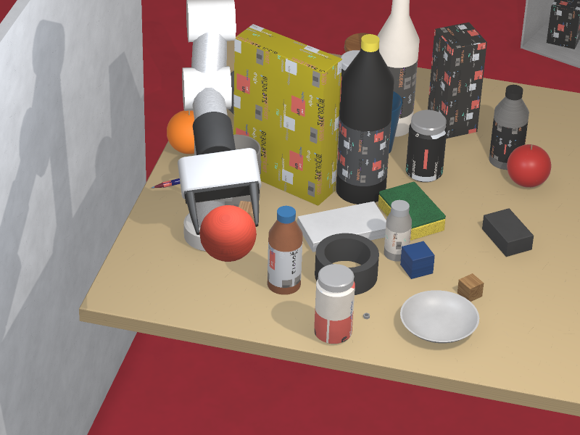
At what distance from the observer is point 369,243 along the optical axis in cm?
301.8

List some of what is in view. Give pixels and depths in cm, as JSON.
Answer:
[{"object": "bottle", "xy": [397, 230], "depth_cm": 301.9}, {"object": "box", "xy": [288, 110], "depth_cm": 309.7}]

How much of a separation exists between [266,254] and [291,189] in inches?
6.80

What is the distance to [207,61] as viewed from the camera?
2779 millimetres

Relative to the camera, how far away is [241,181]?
2676 millimetres

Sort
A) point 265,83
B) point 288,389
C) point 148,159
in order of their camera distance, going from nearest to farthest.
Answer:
1. point 265,83
2. point 288,389
3. point 148,159

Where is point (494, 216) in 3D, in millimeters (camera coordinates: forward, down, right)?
(3110, -2, 347)

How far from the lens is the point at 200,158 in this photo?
270.5 centimetres

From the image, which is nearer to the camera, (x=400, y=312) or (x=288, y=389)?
(x=400, y=312)

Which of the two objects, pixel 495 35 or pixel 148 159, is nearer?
pixel 148 159

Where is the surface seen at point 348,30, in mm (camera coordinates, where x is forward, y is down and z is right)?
(5043, -516, 161)

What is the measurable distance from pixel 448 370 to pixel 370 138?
18.03 inches

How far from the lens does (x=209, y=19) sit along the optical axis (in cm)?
277.2

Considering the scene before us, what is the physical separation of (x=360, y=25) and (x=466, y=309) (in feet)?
7.314

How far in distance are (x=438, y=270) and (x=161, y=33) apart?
213.0 centimetres

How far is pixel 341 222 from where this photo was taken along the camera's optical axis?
10.191 ft

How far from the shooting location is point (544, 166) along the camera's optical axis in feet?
10.476

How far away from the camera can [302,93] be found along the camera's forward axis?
305.7 cm
